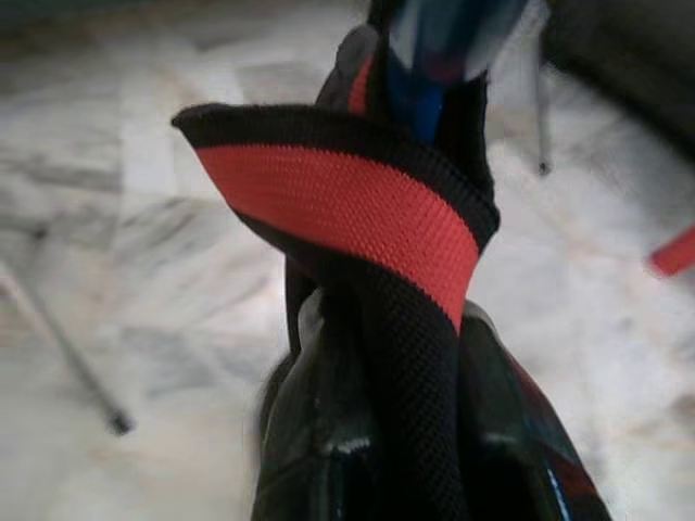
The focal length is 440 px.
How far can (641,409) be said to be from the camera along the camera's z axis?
0.816m

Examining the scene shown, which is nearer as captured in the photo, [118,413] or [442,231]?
[442,231]

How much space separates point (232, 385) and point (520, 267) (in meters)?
0.625

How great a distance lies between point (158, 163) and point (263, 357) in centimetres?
52.0

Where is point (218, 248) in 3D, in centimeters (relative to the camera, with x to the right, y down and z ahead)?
(-26.8, -2.7, 88.1)

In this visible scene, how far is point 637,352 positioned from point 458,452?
99.3 centimetres

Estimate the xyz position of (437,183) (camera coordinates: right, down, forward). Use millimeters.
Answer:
(12, -11, 61)

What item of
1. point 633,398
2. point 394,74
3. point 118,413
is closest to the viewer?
point 394,74

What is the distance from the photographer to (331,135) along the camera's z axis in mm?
62

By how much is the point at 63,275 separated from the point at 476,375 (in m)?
0.941

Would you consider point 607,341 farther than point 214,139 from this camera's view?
Yes

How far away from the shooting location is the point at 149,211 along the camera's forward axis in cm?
90.7

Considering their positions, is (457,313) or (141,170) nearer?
(457,313)

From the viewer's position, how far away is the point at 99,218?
0.884 meters

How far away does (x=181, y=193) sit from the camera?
94.2 cm

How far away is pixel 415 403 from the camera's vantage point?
0.056 m

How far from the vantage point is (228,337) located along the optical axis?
793 mm

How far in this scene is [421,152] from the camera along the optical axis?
60mm

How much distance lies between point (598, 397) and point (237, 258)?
73.6 centimetres

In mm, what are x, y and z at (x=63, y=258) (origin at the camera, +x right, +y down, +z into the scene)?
(-552, -6, 833)

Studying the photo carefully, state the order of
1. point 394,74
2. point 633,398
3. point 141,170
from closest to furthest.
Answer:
point 394,74, point 633,398, point 141,170

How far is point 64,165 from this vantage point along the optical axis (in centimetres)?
94.3

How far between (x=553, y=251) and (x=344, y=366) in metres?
1.015
